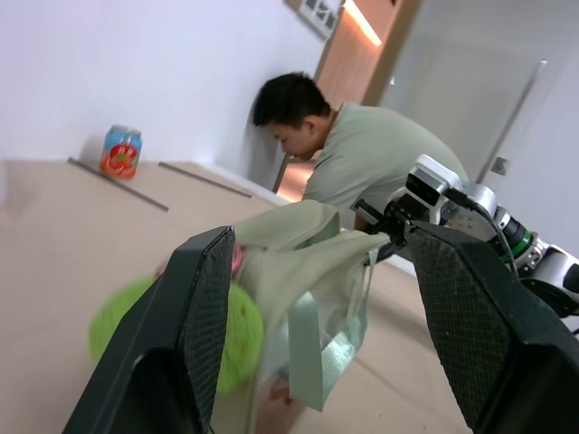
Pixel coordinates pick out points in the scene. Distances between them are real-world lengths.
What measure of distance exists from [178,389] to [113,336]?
1.5cm

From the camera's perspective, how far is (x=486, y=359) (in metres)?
0.064

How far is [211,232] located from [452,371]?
0.217ft

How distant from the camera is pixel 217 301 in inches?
3.20

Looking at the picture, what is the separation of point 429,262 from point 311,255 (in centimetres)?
12.6

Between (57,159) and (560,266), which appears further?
(57,159)

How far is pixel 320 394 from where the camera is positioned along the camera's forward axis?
0.667ft

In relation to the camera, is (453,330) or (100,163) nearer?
(453,330)

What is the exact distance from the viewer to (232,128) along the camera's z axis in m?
1.047

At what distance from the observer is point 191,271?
72 mm

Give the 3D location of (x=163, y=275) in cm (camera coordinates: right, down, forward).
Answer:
(-2.6, 1.2, 7.3)

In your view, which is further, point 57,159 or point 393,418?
point 57,159

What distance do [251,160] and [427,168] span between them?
881mm

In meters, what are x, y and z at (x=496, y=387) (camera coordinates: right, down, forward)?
(0.036, 0.030, 0.063)

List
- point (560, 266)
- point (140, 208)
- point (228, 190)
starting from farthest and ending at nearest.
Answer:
point (228, 190) > point (140, 208) > point (560, 266)

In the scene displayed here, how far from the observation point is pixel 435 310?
8.5 cm

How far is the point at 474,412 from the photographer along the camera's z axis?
0.222 ft

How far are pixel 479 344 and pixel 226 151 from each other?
105.2 cm

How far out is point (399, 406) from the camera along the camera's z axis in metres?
0.351

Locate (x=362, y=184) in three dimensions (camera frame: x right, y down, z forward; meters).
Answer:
(0.196, -0.089, 0.998)

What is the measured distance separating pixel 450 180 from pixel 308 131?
74.0 centimetres

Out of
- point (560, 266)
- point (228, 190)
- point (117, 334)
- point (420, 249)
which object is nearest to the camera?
point (117, 334)

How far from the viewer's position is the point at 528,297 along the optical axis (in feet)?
0.207
